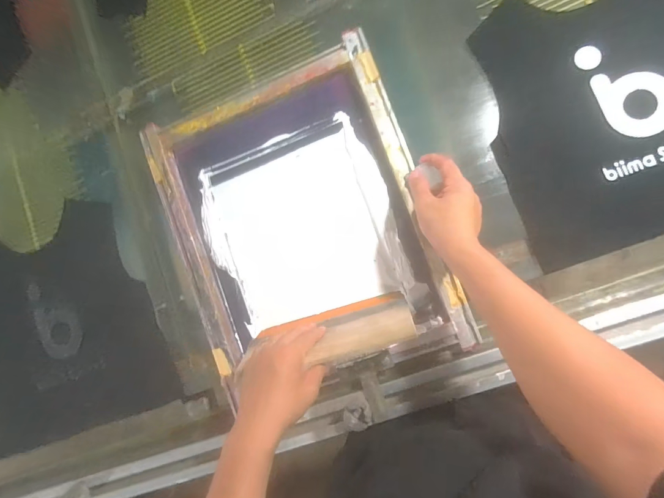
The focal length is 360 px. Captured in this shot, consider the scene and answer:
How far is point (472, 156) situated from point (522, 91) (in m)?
0.116

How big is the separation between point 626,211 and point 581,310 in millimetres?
159

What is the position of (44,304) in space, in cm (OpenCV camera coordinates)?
(-57.8, 11.1, 72.5)

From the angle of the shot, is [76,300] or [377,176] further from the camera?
[76,300]

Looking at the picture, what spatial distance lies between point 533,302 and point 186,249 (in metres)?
0.493

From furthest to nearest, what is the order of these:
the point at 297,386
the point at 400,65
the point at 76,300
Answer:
the point at 76,300
the point at 400,65
the point at 297,386

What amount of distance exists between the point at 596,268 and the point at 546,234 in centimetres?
87.8

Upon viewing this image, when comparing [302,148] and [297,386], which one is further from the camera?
[302,148]

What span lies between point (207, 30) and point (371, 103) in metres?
0.363

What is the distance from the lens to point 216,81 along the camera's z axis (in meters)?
0.649

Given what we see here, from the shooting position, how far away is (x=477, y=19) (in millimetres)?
565

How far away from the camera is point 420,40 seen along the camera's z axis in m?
0.586

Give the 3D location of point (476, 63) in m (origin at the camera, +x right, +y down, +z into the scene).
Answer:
(0.227, -0.293, 0.566)

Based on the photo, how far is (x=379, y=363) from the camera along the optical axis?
535 millimetres

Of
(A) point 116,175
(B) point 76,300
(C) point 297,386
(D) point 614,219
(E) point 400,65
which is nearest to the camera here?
(C) point 297,386

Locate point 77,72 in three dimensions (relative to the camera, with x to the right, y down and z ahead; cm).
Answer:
(-57.0, -39.5, 80.6)

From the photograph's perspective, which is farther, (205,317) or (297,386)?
(205,317)

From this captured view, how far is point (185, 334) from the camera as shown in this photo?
2.131ft

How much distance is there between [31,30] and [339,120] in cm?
72.8

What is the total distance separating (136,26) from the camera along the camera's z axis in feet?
2.158

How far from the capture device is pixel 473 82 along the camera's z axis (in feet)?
1.862

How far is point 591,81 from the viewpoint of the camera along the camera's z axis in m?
0.528

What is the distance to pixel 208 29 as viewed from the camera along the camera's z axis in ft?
2.165
